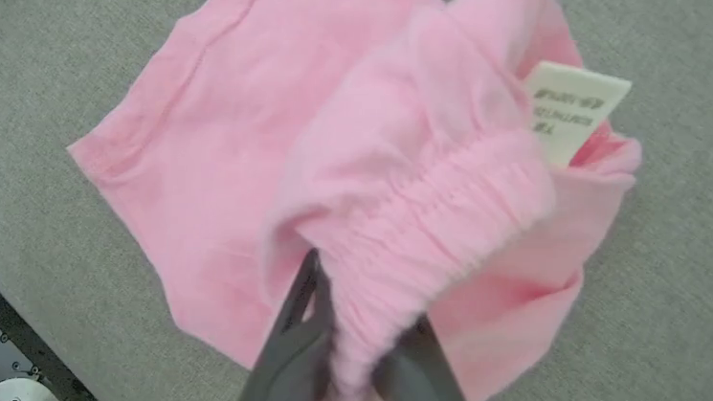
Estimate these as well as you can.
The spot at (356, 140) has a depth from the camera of 0.086 metres.
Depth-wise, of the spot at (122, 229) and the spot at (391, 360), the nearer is the spot at (391, 360).
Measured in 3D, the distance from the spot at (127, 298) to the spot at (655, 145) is 0.253 metres.
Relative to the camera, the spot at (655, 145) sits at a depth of 0.209 metres.
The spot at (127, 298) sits 0.225 metres from the camera.
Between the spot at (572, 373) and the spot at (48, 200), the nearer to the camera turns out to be the spot at (572, 373).
